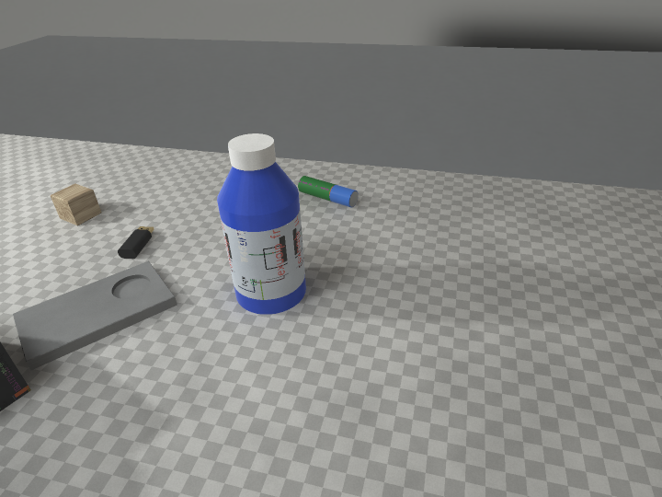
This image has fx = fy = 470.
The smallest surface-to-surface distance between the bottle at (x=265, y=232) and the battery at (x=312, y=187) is 11.0 centimeters.
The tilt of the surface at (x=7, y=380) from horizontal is 90°.
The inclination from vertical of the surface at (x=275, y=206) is 31°.
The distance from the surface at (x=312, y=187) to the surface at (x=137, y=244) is 18.0 centimeters.
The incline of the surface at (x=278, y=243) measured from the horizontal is 90°.
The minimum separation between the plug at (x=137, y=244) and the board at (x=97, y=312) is 2.2 centimeters.
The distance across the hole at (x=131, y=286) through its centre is 3.0 centimeters.
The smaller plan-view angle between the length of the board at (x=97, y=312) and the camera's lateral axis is 37°.
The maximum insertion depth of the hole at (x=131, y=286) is 0.4 centimeters.
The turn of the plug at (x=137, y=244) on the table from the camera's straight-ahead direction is 8°.
